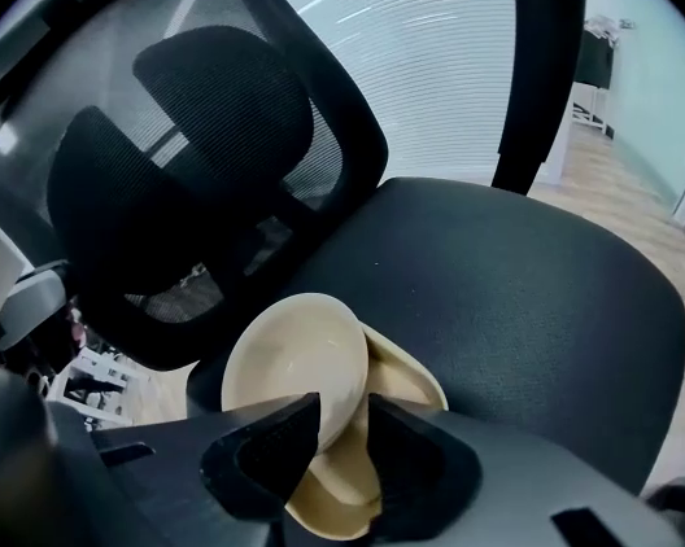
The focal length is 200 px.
### is the surface at (428,139) behind the surface at (494,306) depth-wise
Answer in JSON.
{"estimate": true}

### is the surface at (454,248) behind the surface at (519,285) depth-wise
Answer in JSON.
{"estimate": true}

### is the surface at (297,121) behind the surface at (443,276) depth-wise
Answer in JSON.
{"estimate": true}

### Find the distance between the surface at (414,189) and the camera. I need it in m. Answer in JSON.
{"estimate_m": 0.231}

### Estimate the true distance between the surface at (428,139) and the surface at (494,306). I need it in m. Answer in JSON.
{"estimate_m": 1.064}

